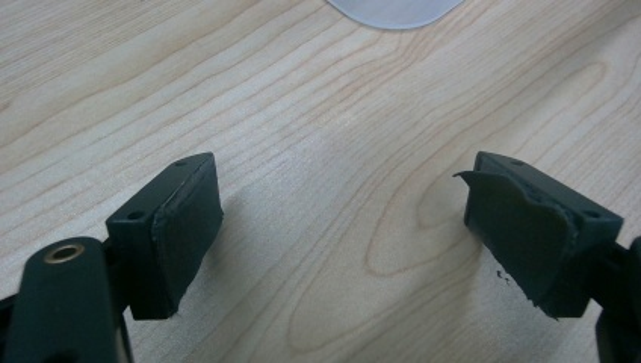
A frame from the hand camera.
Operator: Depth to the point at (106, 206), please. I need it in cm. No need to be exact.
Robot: 11 cm
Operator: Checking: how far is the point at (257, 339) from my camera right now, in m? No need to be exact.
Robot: 0.09 m
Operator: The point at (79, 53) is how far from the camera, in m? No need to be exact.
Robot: 0.13 m
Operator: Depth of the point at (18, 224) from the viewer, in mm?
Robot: 106 mm
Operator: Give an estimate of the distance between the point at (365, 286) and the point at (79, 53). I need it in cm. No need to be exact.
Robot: 14 cm
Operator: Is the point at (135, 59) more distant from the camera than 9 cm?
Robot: yes
